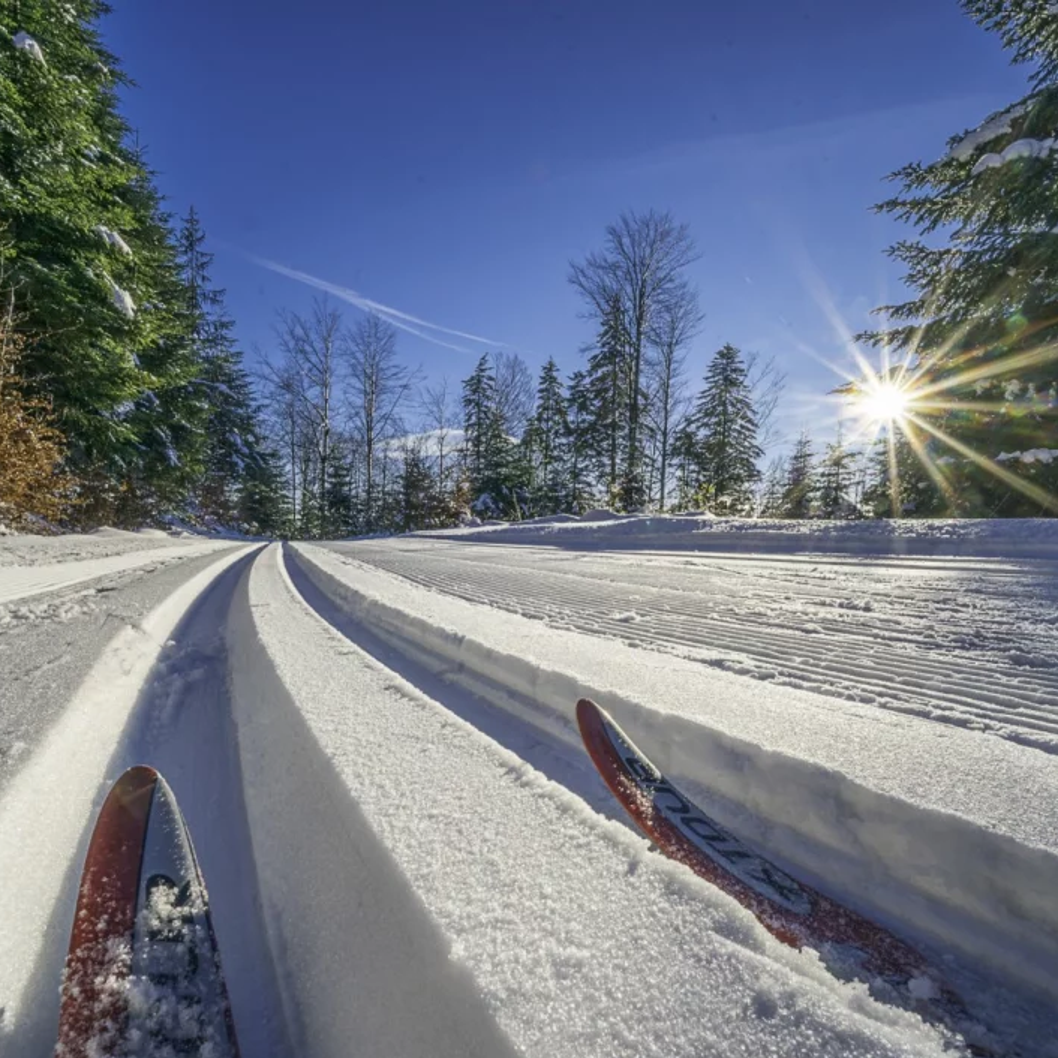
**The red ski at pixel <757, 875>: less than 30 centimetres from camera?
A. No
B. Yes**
A

